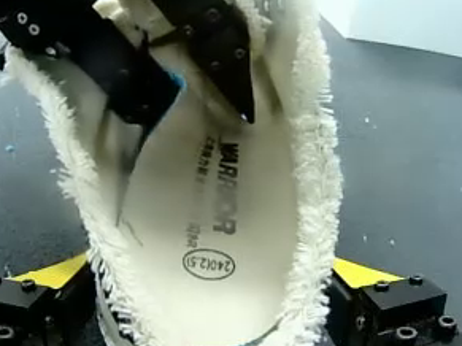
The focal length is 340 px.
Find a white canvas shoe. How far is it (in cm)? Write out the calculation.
Location: (191, 281)
Opposite edges: (73, 201), (328, 110)
Span in pixels = √((328 − 73)² + (201 − 110)²) = 271 px
Physical span ≈ 8.1 cm
Distance = focal length × physical span / span in pixels = 340 × 8.1 / 271 = 10.2 cm
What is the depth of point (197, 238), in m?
0.110
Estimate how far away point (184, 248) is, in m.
0.107
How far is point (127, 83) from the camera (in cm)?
12.6
